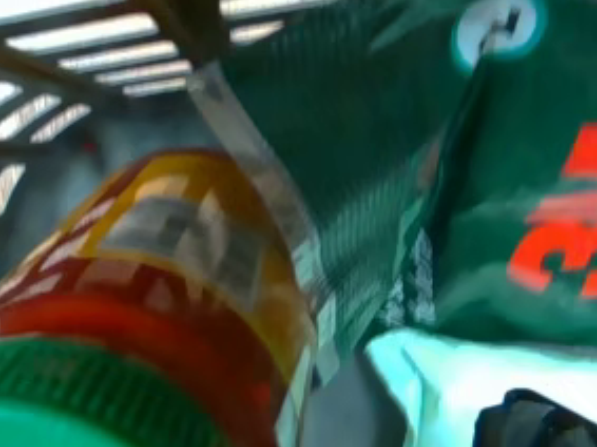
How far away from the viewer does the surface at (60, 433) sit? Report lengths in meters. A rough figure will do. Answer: I'd say 0.06 m.
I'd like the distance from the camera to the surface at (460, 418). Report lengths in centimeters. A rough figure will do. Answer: Maybe 19 cm.
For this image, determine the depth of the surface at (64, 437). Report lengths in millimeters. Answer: Approximately 64 mm.
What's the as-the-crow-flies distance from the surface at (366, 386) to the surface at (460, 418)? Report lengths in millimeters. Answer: 32 mm
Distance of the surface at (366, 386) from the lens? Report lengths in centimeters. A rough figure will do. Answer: Looks like 22 cm.
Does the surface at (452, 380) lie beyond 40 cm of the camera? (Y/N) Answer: N.
